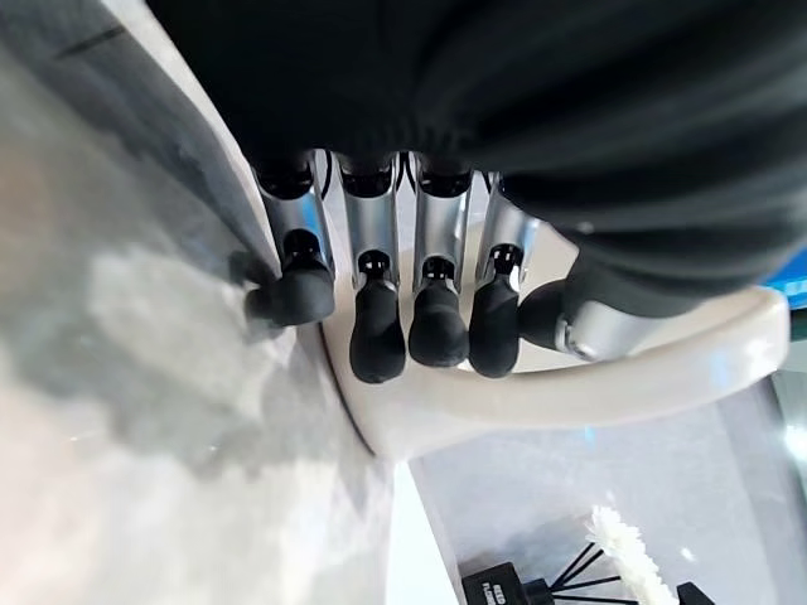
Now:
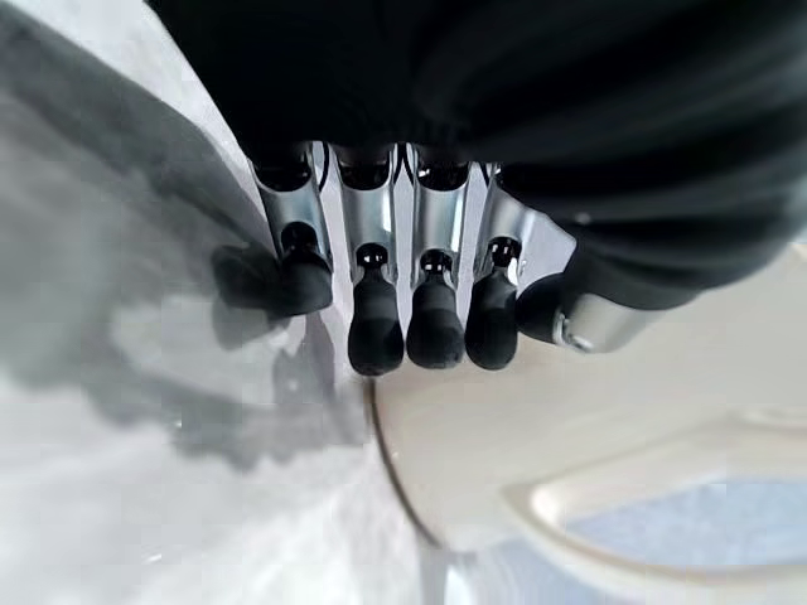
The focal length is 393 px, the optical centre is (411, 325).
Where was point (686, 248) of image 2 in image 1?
on the gripper
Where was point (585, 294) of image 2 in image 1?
on the gripper
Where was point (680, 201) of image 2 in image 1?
on the gripper
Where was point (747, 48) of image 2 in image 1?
on the gripper
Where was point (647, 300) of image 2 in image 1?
on the gripper
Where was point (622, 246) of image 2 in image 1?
on the gripper
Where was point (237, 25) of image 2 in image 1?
on the gripper
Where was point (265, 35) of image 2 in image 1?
on the gripper
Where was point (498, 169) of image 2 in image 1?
on the gripper
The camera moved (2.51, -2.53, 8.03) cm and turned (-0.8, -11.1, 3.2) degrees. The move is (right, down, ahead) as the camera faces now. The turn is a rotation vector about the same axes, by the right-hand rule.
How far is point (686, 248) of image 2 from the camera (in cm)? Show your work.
In image 1: it moves with the camera, so can't triangulate
Estimated depth ≈ 6.7 cm
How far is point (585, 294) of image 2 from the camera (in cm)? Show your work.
In image 1: it moves with the camera, so can't triangulate
Estimated depth ≈ 9.6 cm
